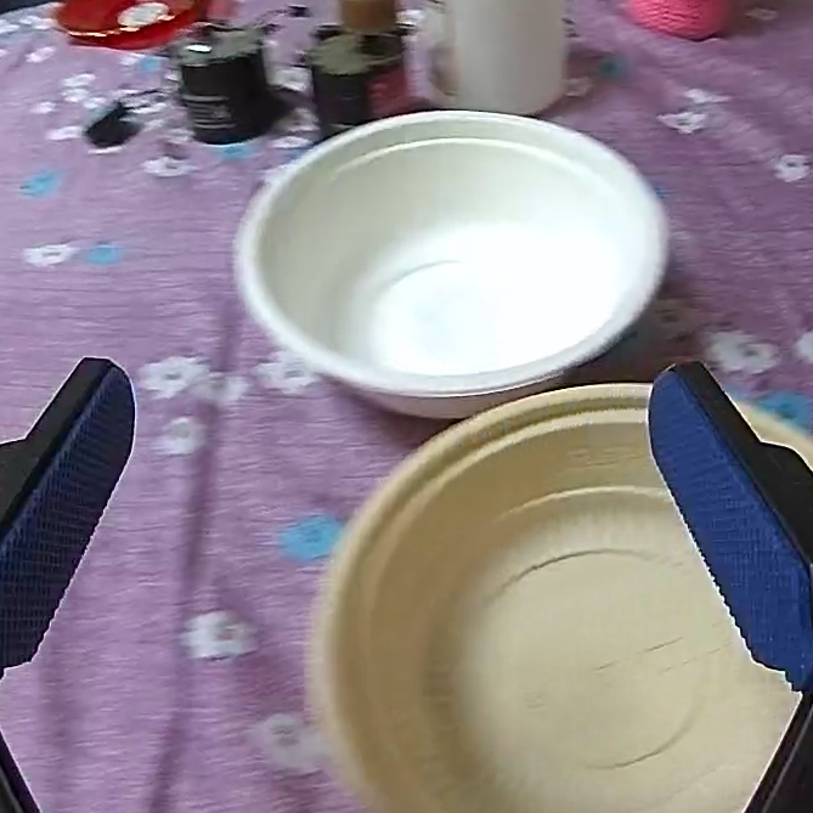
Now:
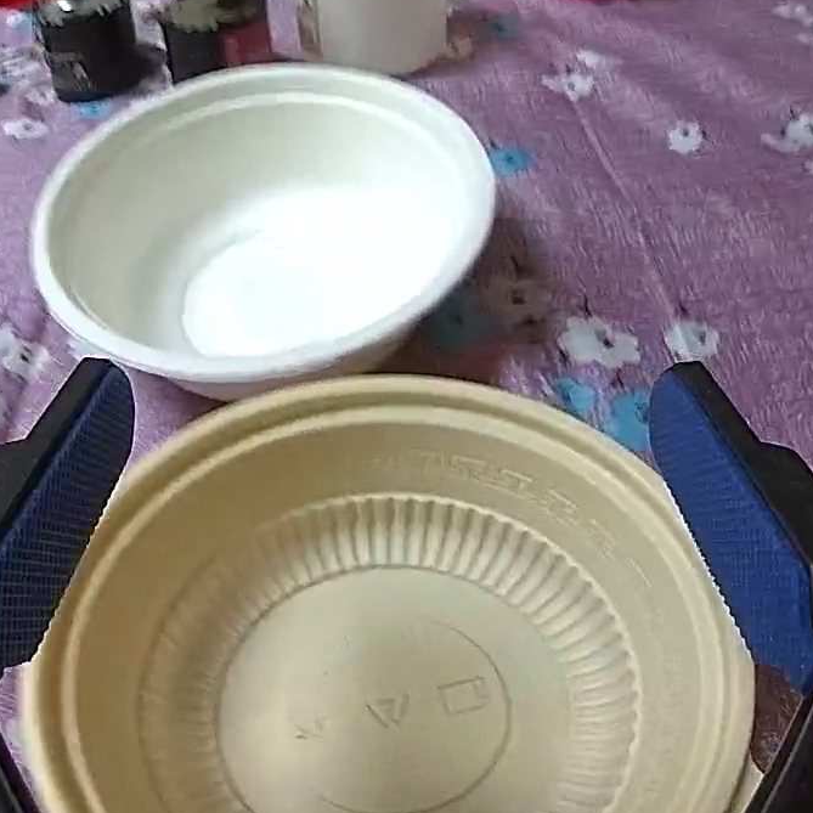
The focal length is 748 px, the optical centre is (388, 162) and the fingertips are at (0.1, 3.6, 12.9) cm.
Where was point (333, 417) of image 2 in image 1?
[554, 423]
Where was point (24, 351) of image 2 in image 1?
[216, 381]
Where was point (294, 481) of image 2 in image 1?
[514, 484]
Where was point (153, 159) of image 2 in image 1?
[334, 198]
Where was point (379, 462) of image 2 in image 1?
[583, 461]
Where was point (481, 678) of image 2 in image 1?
[680, 640]
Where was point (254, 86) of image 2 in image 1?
[419, 128]
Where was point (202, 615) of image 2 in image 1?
[443, 608]
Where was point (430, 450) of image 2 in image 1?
[622, 446]
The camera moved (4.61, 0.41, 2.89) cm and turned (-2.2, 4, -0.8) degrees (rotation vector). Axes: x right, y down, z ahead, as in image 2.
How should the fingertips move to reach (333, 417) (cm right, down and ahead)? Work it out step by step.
In image 1: (554, 423)
Lens distortion: too large to triangulate
Depth by eye: about 17.8 cm
Right of the camera: about -1.4 cm
Down from the camera: about 6.3 cm
From the fingertips = (right, down, depth) - fingertips = (-1.4, 6.3, 17.8) - (0.1, 3.6, 12.9) = (-1.5, 2.7, 4.9) cm
If I closed now, would that point be between the fingertips? no
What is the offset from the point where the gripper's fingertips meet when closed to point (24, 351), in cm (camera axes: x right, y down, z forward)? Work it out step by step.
In image 1: (216, 381)
Lens distortion: too large to triangulate
Depth by eye: about 24.6 cm
Right of the camera: about -13.4 cm
Down from the camera: about 7.0 cm
From the fingertips = (right, down, depth) - fingertips = (-13.4, 7.0, 24.6) - (0.1, 3.6, 12.9) = (-13.5, 3.4, 11.7) cm
If I closed now, would that point be between the fingertips? no
